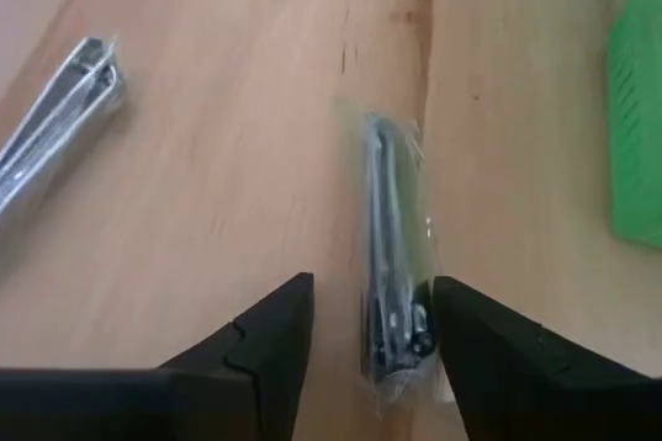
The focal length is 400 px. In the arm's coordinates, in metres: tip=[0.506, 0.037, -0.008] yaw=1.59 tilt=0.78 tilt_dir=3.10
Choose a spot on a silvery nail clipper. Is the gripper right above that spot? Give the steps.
Silvery nail clipper: pixel (26, 158)
Spot straight below the gripper: (381, 289)
Gap right in the image: about -0.098 m
Gap up in the image: about 0.032 m
Image right, in the arm's axes = (cos(yaw), sin(yaw)) = (cos(1.59), sin(1.59)) = (-0.019, 1.000)
Image up, in the arm's axes = (-sin(yaw), cos(yaw)) = (-1.000, -0.019)
Move = gap right * image right + gap up * image up = -0.098 * (-0.019, 1.000) + 0.032 * (-1.000, -0.019) = (-0.030, -0.099) m
Goal = tip + move = (0.506, 0.037) + (-0.030, -0.099) = (0.476, -0.062) m
Length of the move = sqrt((-0.030)^2 + (-0.099)^2) = 0.103 m
Lined up (within 0.02 m)? 0.103 >= 0.02, so no
